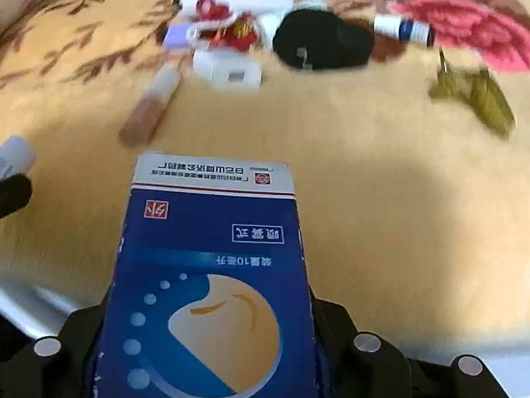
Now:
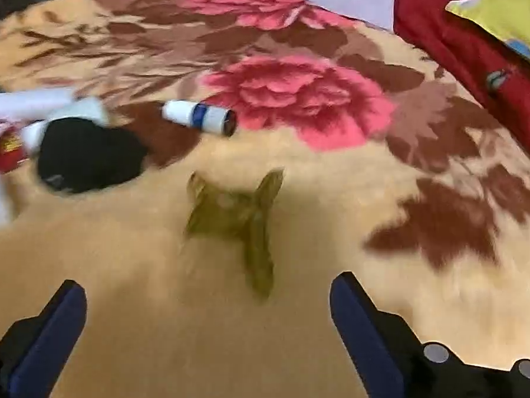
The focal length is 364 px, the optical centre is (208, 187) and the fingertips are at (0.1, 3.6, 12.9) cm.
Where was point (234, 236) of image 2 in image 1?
[466, 103]
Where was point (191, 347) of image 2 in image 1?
[467, 163]
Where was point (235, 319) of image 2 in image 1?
[491, 150]
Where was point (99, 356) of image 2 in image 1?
[398, 164]
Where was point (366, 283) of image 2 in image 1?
out of view
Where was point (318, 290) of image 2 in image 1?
out of view
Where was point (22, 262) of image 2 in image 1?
[294, 107]
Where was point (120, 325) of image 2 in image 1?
[408, 146]
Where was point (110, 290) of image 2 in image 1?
[389, 126]
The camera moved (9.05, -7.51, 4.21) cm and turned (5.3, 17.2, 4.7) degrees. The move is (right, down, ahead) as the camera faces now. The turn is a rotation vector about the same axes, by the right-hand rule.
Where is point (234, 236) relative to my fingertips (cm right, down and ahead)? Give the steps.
In image 1: (466, 103)
Lens distortion: too large to triangulate
Estimated depth ~ 20.3 cm
Right of the camera = (x - centre x) * depth / focal length = (234 - 208) * 20.3 / 364 = 1.5 cm
Down from the camera = (y - centre y) * depth / focal length = (236 - 187) * 20.3 / 364 = 2.7 cm
From the fingertips = (right, down, depth) - fingertips = (1.5, 2.7, 20.3) - (0.1, 3.6, 12.9) = (1.4, -0.9, 7.4) cm
Between the fingers? no
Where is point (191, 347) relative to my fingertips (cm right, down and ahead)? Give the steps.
In image 1: (467, 163)
Lens distortion: too large to triangulate
Estimated depth ~ 14.8 cm
Right of the camera ~ -0.8 cm
Down from the camera ~ 7.0 cm
From the fingertips = (right, down, depth) - fingertips = (-0.8, 7.0, 14.8) - (0.1, 3.6, 12.9) = (-0.9, 3.4, 1.9) cm
Between the fingers? no
